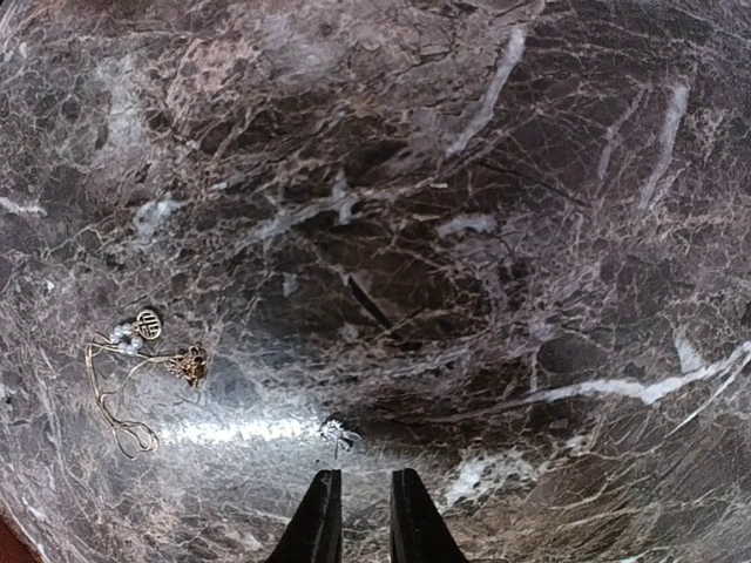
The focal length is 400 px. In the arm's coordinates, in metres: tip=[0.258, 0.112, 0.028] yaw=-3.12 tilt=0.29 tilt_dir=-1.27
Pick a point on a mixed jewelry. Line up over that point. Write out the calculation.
Mixed jewelry: pixel (129, 339)
Spot straight below the gripper: (371, 448)
Offset right in the picture ≈ -0.077 m
Offset up in the picture ≈ 0.031 m
Picture right, in the arm's axes = (cos(yaw), sin(yaw)) = (cos(-3.12), sin(-3.12)) = (-1.000, -0.022)
Picture up, in the arm's axes = (-sin(yaw), cos(yaw)) = (0.022, -1.000)
Move = offset right × picture right + offset up × picture up = -0.077 × (-1.000, -0.022) + 0.031 × (0.022, -1.000) = (0.078, -0.029) m
Goal = tip + move = (0.258, 0.112) + (0.078, -0.029) = (0.336, 0.083) m
Length of the move = √(0.078² + (-0.029)²) = 0.083 m
Lined up to begin with (within 0.02 m)? 0.083 ≥ 0.02, so no
